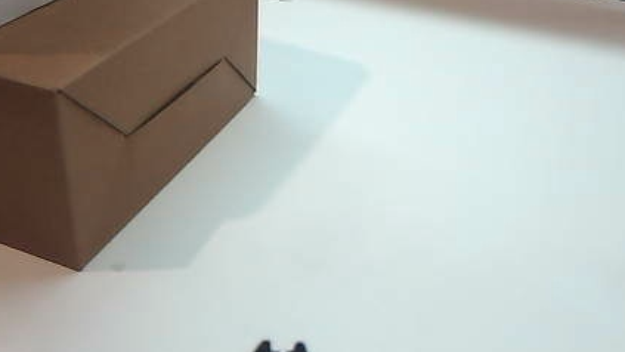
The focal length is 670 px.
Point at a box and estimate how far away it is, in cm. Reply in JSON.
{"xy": [31, 136], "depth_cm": 26.6}
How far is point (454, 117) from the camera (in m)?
0.43
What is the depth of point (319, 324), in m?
0.28
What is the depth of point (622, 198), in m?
0.38
